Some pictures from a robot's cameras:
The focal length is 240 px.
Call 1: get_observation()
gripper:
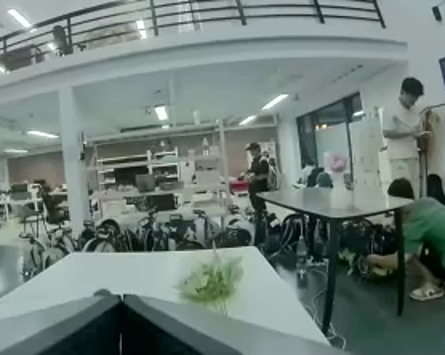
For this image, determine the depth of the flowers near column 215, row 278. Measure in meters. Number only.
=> 0.50
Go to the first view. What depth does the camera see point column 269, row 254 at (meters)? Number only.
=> 2.69
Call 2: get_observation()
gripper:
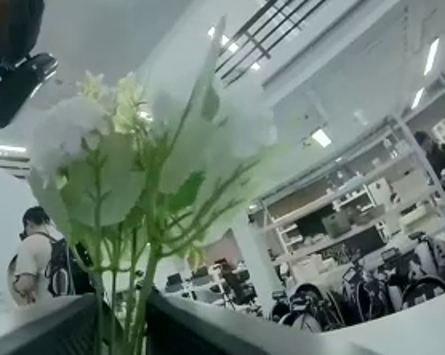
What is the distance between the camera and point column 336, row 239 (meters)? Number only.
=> 2.57
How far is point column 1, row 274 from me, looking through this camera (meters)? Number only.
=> 1.32
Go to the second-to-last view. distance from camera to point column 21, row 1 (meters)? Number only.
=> 3.52
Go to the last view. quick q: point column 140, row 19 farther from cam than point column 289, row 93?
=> yep
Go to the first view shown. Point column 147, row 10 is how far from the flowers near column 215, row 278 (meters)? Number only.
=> 4.08
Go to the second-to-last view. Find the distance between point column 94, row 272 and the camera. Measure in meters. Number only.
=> 0.63
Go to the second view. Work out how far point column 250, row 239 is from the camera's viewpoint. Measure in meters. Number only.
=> 2.92
